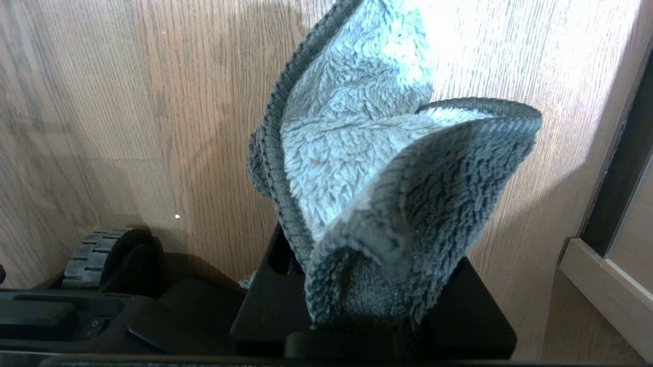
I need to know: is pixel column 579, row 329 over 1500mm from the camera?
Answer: no
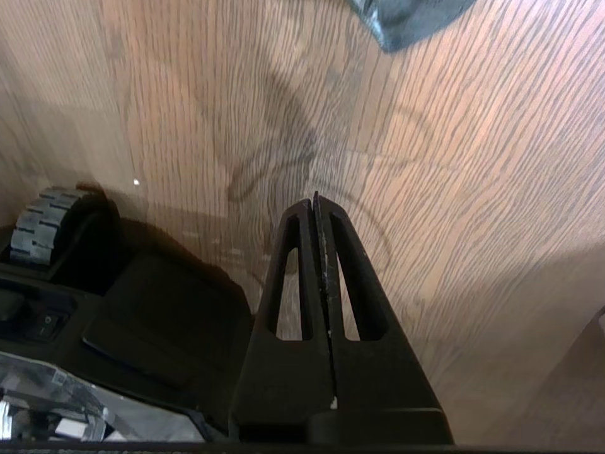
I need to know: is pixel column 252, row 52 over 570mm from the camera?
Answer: no
